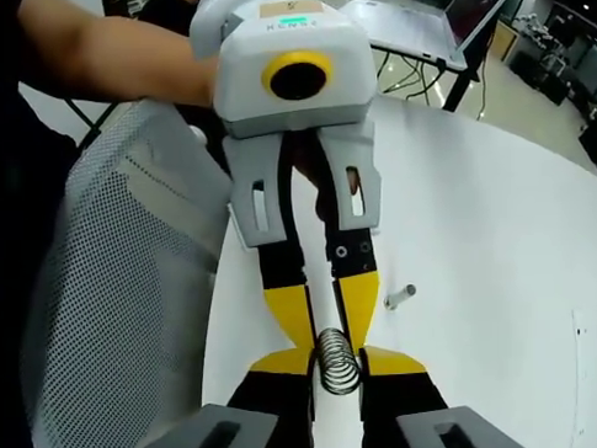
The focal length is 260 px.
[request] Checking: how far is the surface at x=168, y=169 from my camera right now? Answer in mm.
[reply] about 254 millimetres
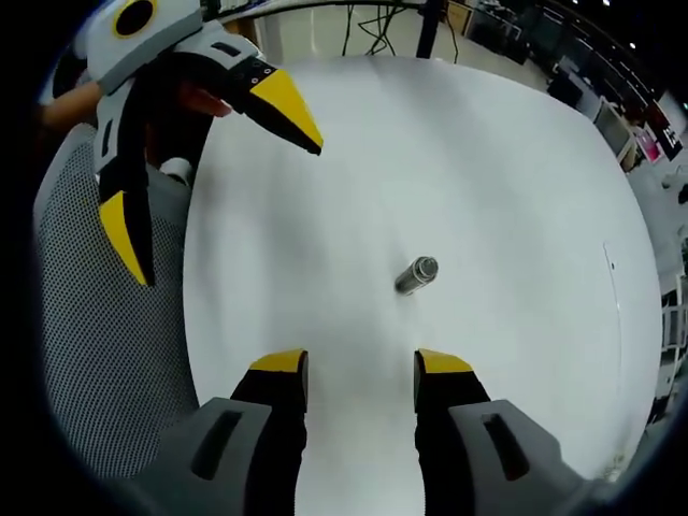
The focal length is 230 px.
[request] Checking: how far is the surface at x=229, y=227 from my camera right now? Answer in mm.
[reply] about 185 millimetres
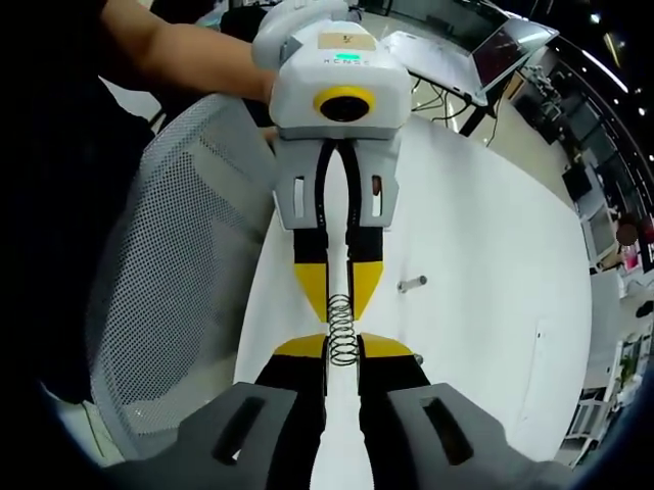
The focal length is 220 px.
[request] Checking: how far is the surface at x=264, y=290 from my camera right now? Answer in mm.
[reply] about 260 millimetres
